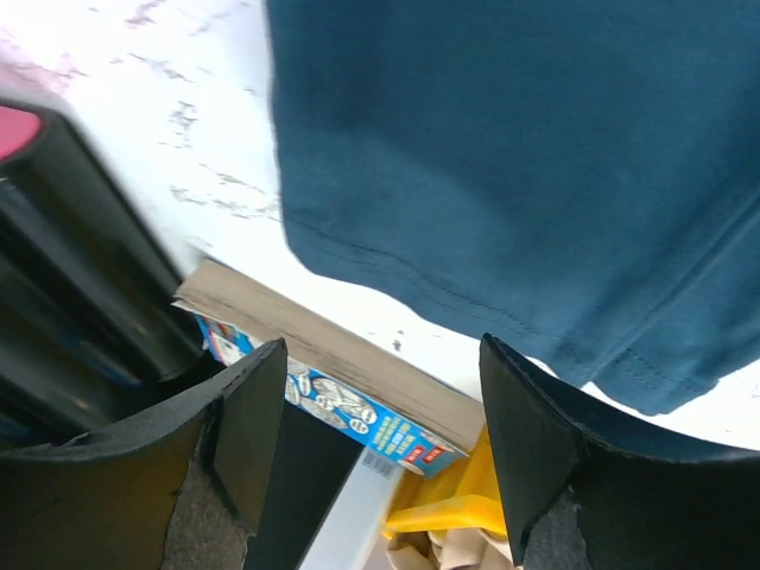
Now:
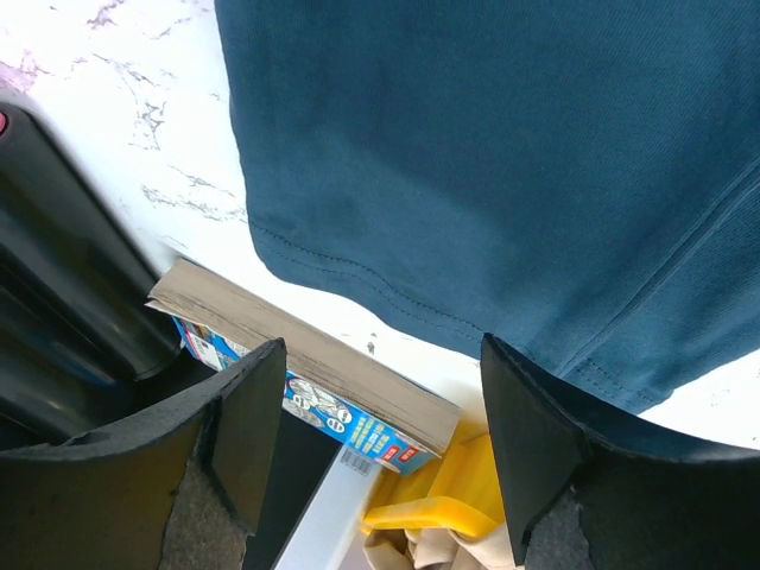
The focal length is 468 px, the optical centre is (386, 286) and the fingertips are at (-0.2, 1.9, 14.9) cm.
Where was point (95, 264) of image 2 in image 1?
[123, 265]
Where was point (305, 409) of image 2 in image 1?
[328, 410]
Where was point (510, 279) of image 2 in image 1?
[549, 267]
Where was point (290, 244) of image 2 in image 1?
[324, 235]
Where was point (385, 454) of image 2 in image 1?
[408, 455]
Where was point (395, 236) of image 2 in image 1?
[433, 226]
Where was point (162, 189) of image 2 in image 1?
[190, 188]
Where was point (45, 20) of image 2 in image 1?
[83, 21]
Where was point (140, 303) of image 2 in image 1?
[166, 303]
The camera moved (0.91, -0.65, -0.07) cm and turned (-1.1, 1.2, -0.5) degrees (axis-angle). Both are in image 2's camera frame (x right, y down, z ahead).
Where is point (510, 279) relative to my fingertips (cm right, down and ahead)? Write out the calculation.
Match in image 1: (549, 267)
Lens distortion: small
With the camera's turn undone = (549, 267) rotated by (1.1, -1.2, 0.5) degrees = (538, 260)
Parallax in x = 538 - 510 = 28 px
Pixels from centre = 538 - 386 = 152 px
Depth = (focal length * move right - pixels from centre * move ahead) / parallax = (468 * 0.91 - 152 * (-0.07)) / 28 = (425.88 - (-10.64)) / 28 = 436.52 / 28 = 15.6 cm
Right of the camera = (x - centre x) * depth / focal length = (510 - 386) * 15.6 / 468 = 4.1 cm
Down from the camera = (y - centre y) * depth / focal length = (279 - 286) * 15.6 / 468 = -0.2 cm
From the fingertips = (right, down, depth) - fingertips = (4.1, -0.2, 15.6) - (-0.2, 1.9, 14.9) = (4.3, -2.1, 0.7) cm
Between the fingers? no
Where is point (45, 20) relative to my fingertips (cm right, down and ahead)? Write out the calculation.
Match in image 1: (83, 21)
Lens distortion: small
With the camera's turn undone = (83, 21) rotated by (1.1, -1.2, 0.5) degrees = (68, 2)
Parallax in x = 68 - 45 = 23 px
Pixels from centre = 68 - 386 = -318 px
Depth = (focal length * move right - pixels from centre * move ahead) / parallax = (468 * 0.91 - (-318) * (-0.07)) / 23 = (425.88 - 22.26) / 23 = 403.62 / 23 = 17.5 cm
Right of the camera ~ -12.9 cm
Down from the camera ~ -10.0 cm
From the fingertips = (right, down, depth) - fingertips = (-12.9, -10.0, 17.5) - (-0.2, 1.9, 14.9) = (-12.7, -11.9, 2.6) cm
Between the fingers? no
